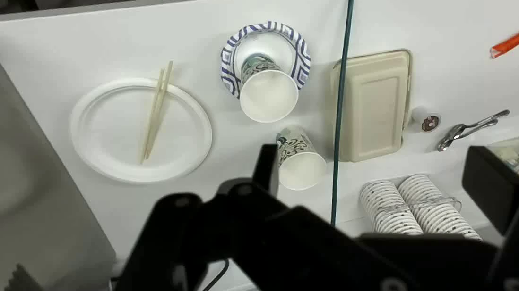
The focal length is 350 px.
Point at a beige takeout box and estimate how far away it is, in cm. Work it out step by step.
Position in the image: (376, 112)
Edge pixels: (372, 157), (378, 53)
Size in the image = √((378 − 372)² + (157 − 53)²) = 104 px
True size ≈ 20.4 cm
Distance = focal length × true size / size in the image = 350 × 20.4 / 104 = 68.7 cm
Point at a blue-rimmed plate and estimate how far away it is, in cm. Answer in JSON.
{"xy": [228, 64], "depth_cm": 56.4}
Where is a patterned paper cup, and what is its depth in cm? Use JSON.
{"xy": [301, 170], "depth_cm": 62.2}
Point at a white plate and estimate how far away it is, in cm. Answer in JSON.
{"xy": [94, 140], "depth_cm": 60.4}
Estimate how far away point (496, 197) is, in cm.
13.2
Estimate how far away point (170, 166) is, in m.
0.669
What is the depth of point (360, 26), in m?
0.610
